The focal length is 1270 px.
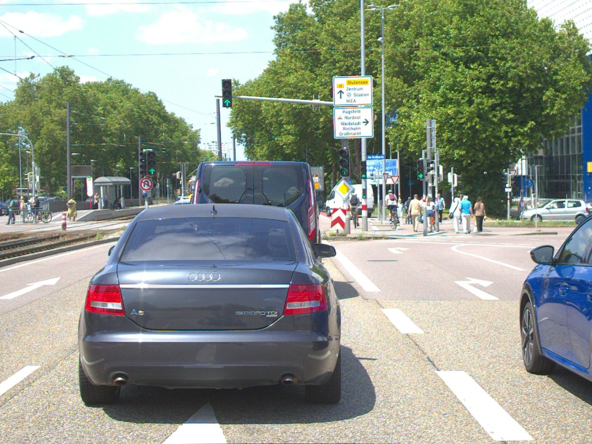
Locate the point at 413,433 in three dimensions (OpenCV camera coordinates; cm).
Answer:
(76, 135, 816)

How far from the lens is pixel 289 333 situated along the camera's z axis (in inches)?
320

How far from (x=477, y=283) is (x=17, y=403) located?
44.7 feet

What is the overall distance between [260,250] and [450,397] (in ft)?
6.35

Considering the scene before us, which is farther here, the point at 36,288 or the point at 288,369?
the point at 36,288

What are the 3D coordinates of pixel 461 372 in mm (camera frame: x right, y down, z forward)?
(1415, 1279, 10881)

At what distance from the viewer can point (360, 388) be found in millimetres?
9986

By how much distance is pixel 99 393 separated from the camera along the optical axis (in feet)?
28.6

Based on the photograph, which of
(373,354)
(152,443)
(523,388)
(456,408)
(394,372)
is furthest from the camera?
(373,354)

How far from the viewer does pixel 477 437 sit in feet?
26.3

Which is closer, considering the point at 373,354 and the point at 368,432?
the point at 368,432

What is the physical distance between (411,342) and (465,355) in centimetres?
105

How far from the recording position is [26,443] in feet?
25.3

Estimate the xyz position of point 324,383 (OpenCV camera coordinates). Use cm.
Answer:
(19, 105, 827)

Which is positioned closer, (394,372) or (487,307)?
(394,372)

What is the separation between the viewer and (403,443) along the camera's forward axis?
7.86m

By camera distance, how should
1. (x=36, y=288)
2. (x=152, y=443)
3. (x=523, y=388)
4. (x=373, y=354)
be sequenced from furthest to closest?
(x=36, y=288), (x=373, y=354), (x=523, y=388), (x=152, y=443)

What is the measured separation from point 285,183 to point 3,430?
40.8ft

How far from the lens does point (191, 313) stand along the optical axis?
323 inches

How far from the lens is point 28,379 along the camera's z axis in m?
10.3

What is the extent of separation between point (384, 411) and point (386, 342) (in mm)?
4141

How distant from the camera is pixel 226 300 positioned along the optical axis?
8137 millimetres

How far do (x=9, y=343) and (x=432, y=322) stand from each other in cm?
508
